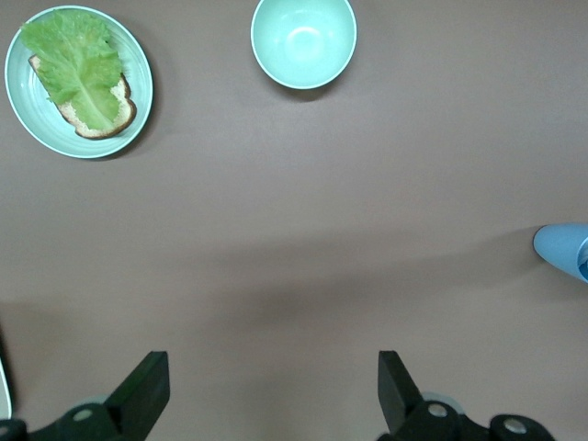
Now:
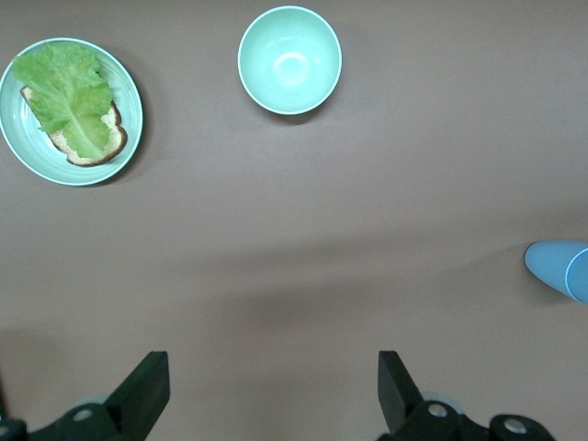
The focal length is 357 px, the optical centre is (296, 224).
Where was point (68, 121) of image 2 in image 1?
[77, 92]
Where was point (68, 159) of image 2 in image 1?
[76, 131]
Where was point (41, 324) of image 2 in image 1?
[48, 298]
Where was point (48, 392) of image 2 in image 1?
[54, 365]
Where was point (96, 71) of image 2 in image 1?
[106, 40]
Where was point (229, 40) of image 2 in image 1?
[241, 13]
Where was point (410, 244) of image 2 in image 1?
[419, 225]
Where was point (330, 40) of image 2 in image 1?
[345, 14]
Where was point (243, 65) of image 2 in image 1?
[256, 38]
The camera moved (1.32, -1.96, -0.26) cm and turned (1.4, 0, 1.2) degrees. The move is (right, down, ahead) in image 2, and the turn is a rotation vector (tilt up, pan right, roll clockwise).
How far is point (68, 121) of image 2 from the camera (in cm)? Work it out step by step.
In image 1: (77, 92)
Lens distortion: small
With the camera's turn undone = (77, 92) rotated by (-1.4, 0, -1.2) degrees = (76, 106)
Disparity in y = 106 - 121 = -15 px
Pixels from centre = 106 - 224 = -118 px
Depth = (focal length * move down - pixels from centre * move ahead) / disparity = (357 * (-1.96) - (-118) * (-0.26)) / (-15) = (-699.72 - 30.68) / (-15) = -730.4 / (-15) = 48.7 cm
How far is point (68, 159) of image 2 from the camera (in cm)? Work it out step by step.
In image 1: (76, 131)
Lens distortion: small
With the camera's turn undone = (76, 131) rotated by (-1.4, 0, -1.2) degrees = (75, 145)
Disparity in y = 145 - 159 = -14 px
Pixels from centre = 145 - 224 = -79 px
Depth = (focal length * move down - pixels from centre * move ahead) / disparity = (357 * (-1.96) - (-79) * (-0.26)) / (-14) = (-699.72 - 20.54) / (-14) = -720.26 / (-14) = 51.4 cm
